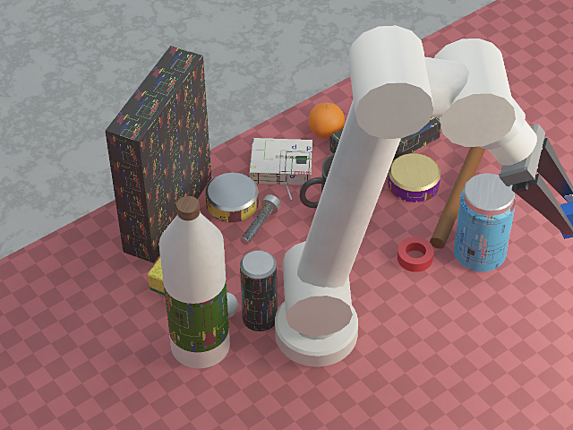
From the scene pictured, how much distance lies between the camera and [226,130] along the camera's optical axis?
345.5cm

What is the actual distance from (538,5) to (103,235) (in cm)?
94.8

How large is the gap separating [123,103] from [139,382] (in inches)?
64.99

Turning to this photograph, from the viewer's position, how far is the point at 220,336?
1.958m

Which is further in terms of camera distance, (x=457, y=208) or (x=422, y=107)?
(x=457, y=208)

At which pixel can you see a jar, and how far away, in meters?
(483, 223), 2.019 meters

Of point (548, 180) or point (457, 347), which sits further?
point (457, 347)

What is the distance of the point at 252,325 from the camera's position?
2.022 metres

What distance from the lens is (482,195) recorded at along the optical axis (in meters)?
2.018

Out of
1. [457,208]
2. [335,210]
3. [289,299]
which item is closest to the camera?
[335,210]

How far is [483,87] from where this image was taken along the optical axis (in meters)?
1.666

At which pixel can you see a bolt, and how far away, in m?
[268,209], 2.170 m

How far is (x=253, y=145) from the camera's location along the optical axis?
2257 mm

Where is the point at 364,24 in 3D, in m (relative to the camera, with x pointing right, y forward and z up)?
(0.215, 3.725, 0.523)

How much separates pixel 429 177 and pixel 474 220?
191 millimetres

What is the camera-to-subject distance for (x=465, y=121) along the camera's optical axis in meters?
1.692

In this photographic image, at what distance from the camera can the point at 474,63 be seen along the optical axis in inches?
66.73

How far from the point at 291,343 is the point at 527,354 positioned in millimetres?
351

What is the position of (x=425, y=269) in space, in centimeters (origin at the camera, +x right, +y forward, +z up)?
(21.7, 211.2, -8.4)
